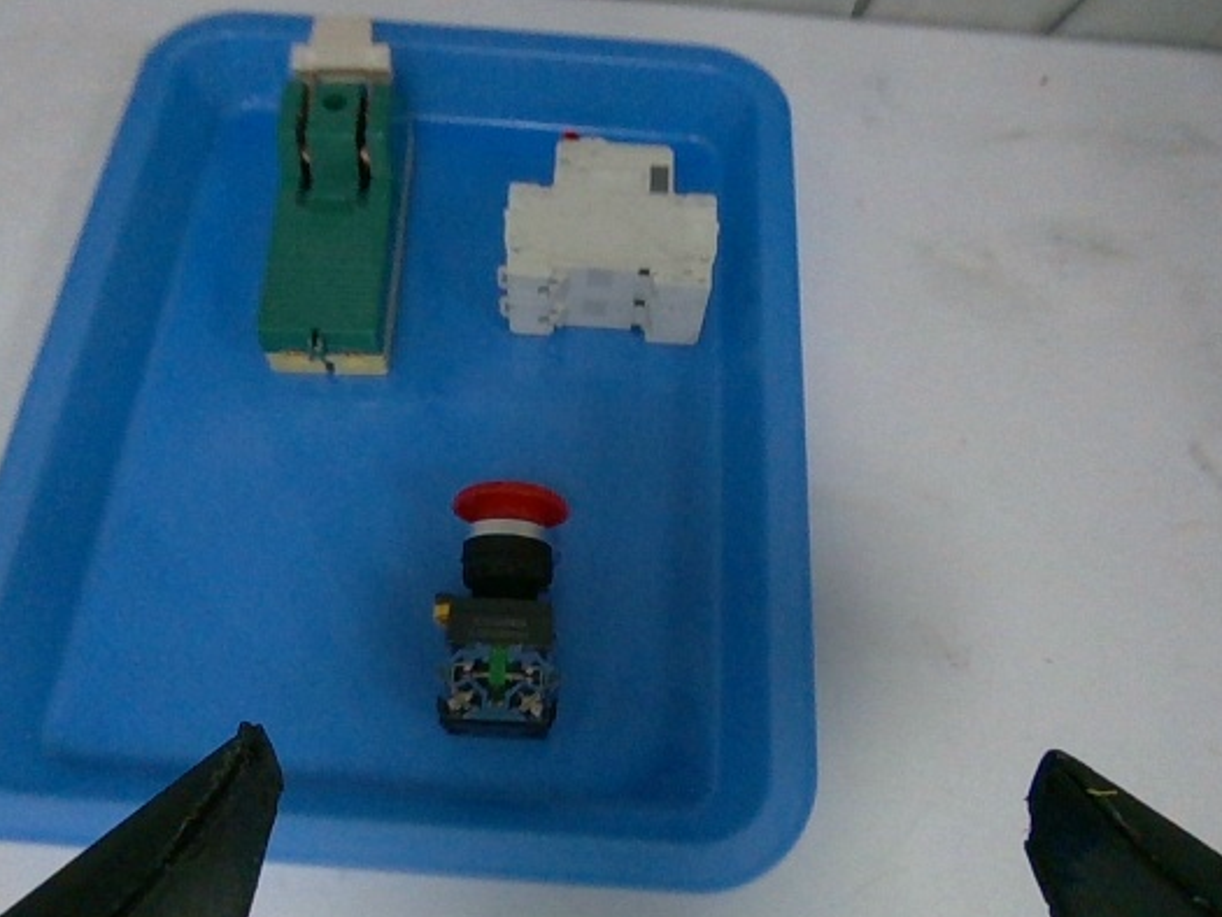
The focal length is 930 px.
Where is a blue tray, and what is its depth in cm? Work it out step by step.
Pixel: (217, 545)
Edge pixels: (20, 417), (804, 478)
Apparent size = √((804 − 20)² + (478 − 417)²) = 786 px
Actual size ≈ 25.8 cm
Depth = focal length × actual size / apparent size = 930 × 25.8 / 786 = 30.5 cm
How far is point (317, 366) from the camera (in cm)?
34.4
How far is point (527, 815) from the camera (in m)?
0.275
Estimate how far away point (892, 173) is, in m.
0.402
